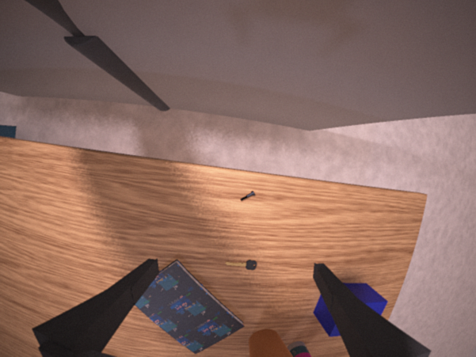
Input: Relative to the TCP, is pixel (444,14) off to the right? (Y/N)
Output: Y
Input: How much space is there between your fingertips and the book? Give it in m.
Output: 0.309 metres
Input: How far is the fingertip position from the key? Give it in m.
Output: 0.268 metres
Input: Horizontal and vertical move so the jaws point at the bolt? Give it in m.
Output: right by 0.004 metres / up by 0.004 metres
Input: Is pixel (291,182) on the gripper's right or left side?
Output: right
